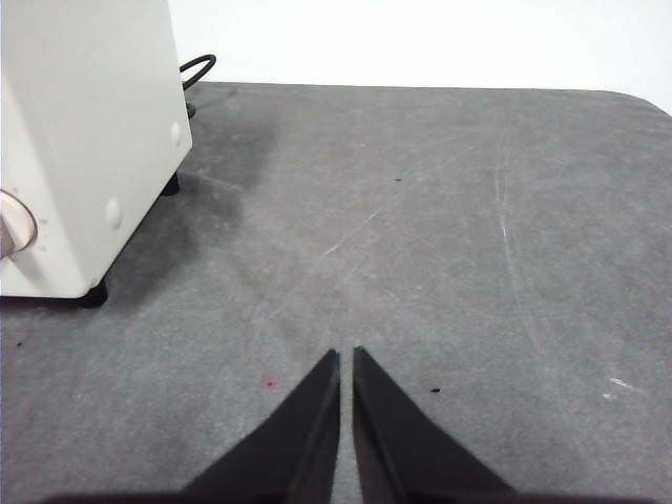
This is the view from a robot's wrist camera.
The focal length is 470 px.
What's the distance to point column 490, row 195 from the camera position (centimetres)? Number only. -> 42.8
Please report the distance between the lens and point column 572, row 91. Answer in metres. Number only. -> 0.694
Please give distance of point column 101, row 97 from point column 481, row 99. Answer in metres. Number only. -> 0.523
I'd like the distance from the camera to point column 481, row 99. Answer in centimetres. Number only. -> 65.4
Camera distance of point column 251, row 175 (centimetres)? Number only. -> 44.7
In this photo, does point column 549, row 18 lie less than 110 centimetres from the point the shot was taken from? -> yes
